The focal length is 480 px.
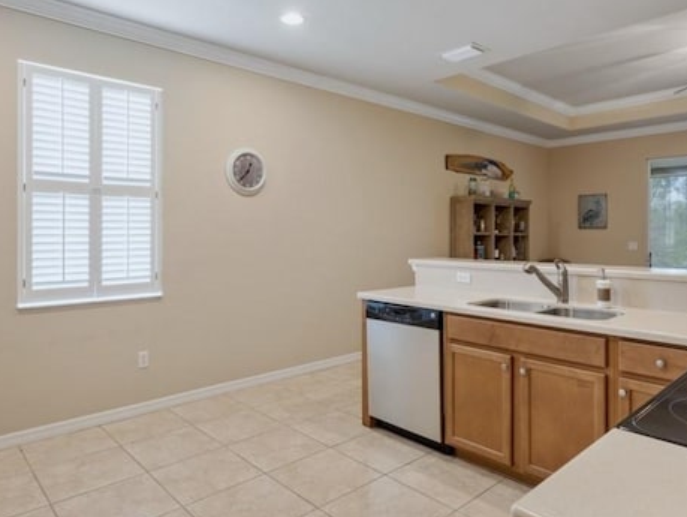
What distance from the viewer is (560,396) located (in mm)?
2353

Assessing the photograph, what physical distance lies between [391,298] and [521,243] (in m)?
4.39

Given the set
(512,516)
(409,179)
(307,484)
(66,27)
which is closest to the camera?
(512,516)

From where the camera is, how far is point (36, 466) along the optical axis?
2.81 m

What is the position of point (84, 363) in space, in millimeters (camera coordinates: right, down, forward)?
(-1749, 701, 3337)

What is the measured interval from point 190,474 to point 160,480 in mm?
153

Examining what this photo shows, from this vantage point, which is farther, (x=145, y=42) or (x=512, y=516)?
(x=145, y=42)

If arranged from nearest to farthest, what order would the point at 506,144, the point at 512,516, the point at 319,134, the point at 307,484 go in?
the point at 512,516, the point at 307,484, the point at 319,134, the point at 506,144

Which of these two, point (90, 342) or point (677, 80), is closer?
point (90, 342)

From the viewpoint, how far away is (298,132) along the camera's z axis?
4.41m

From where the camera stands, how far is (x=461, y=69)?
431cm

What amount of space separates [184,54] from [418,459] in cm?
330

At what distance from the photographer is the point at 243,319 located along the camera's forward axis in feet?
13.5

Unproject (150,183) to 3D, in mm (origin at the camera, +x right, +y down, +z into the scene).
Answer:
(-1422, -559, 3566)

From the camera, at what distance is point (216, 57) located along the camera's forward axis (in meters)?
3.83

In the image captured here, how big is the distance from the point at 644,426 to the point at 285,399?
3131mm

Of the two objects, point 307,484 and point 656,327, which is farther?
point 307,484

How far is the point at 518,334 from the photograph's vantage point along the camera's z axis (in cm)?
249

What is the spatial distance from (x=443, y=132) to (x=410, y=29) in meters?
2.50

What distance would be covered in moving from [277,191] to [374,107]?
157cm

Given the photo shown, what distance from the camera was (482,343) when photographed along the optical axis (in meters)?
2.66

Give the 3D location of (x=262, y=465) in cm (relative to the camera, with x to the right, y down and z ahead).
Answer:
(-46, 117, 281)

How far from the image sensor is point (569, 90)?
5.58 m
